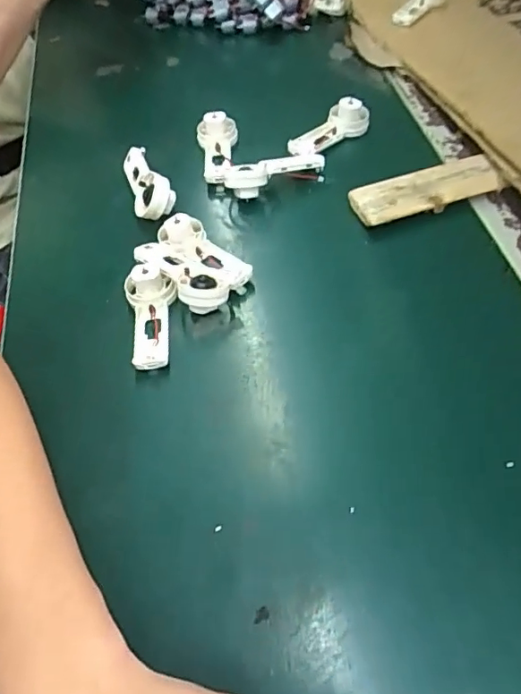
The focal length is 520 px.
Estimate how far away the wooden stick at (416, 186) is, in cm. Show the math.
Edges: (353, 212), (497, 171)
Physical span ≈ 12.7 cm
Span in the image = sqrt((497 - 353)^2 + (212 - 171)^2) = 150 px
Distance = focal length * physical span / span in the image = 520 * 12.7 / 150 = 44.0 cm
